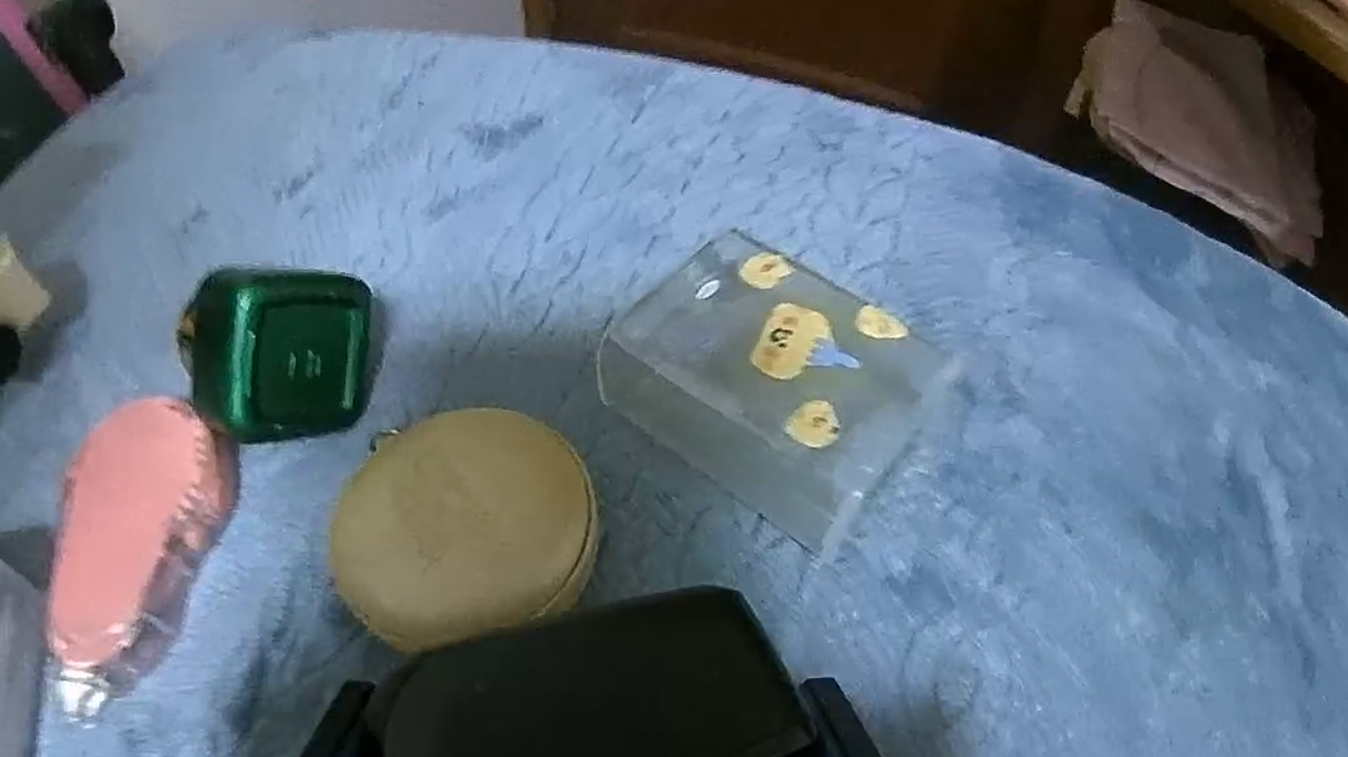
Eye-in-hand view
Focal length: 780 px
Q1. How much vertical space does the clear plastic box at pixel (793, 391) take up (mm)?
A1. 27

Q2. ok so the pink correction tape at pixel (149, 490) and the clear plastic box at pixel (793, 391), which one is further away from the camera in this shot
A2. pink correction tape

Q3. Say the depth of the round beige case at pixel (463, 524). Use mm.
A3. 144

